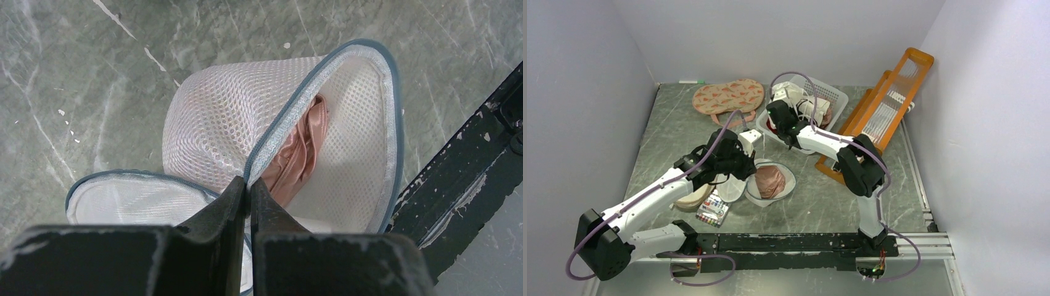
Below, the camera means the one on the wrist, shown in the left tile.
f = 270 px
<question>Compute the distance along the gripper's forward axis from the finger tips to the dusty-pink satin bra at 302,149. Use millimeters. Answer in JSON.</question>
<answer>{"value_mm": 81}</answer>
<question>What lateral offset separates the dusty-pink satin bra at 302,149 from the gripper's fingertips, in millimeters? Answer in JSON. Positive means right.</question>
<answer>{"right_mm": 45}</answer>
